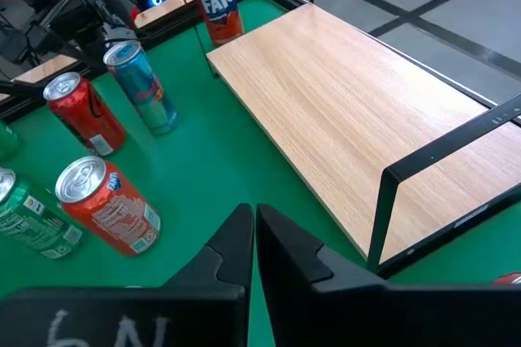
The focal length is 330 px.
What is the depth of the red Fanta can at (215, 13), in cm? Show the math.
Real span: about 6.2 cm
Edges: (203, 17), (237, 7)
Apparent span = sqrt((237 - 203)^2 + (17 - 7)^2) = 35 px
Depth = focal length * real span / apparent span = 330 * 6.2 / 35 = 58.5 cm
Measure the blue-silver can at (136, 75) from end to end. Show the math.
Real span: about 14.1 cm
Edges: (116, 44), (172, 128)
Apparent span = sqrt((172 - 116)^2 + (128 - 44)^2) = 101 px
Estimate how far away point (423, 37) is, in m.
1.676
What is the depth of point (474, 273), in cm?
28.2
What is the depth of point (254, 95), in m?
0.434
